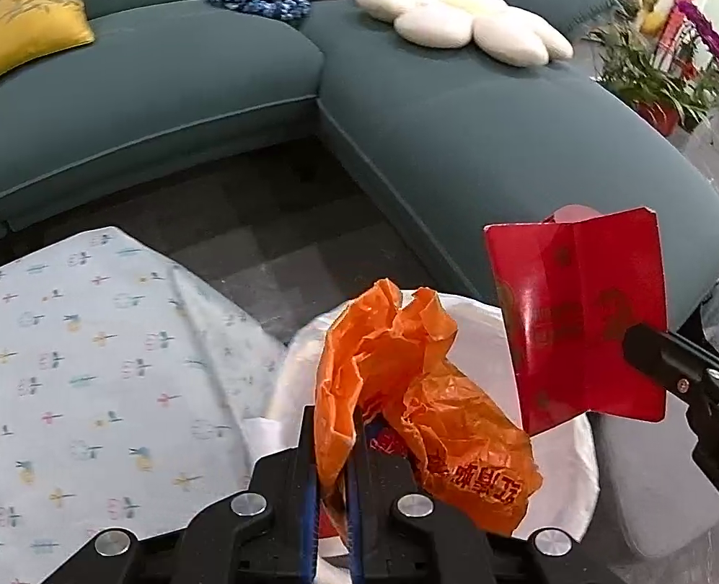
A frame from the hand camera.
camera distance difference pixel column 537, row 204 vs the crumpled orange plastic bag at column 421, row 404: 0.45 m
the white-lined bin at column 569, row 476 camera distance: 0.30 m
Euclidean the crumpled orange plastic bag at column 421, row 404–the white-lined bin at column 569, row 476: 0.26 m
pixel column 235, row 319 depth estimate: 0.48 m
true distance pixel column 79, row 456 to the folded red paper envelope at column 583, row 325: 0.32 m
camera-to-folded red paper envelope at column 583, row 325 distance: 0.17 m
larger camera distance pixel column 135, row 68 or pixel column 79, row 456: pixel column 135, row 68
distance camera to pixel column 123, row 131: 0.65 m
